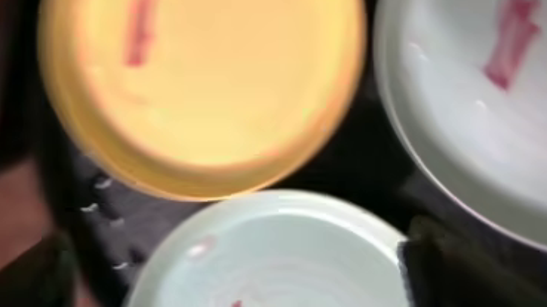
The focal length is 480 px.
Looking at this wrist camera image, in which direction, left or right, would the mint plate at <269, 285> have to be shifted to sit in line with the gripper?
left
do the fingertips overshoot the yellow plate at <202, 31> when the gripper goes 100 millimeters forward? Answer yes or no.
no
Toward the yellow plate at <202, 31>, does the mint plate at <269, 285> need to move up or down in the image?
up
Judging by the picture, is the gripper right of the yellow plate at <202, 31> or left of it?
right
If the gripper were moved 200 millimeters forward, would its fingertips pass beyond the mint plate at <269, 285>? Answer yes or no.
yes
